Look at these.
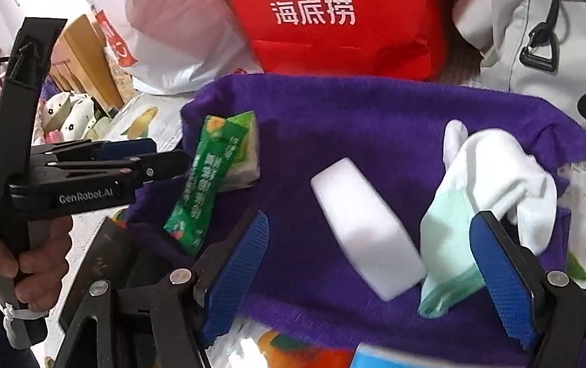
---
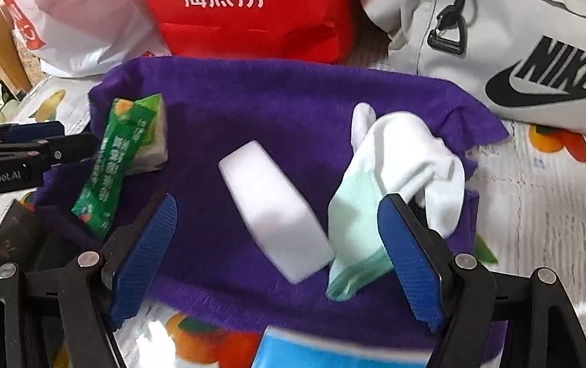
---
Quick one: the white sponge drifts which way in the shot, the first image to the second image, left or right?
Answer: Left
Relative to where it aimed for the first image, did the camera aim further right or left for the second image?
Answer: Right
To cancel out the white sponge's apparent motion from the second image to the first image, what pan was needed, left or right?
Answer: Right
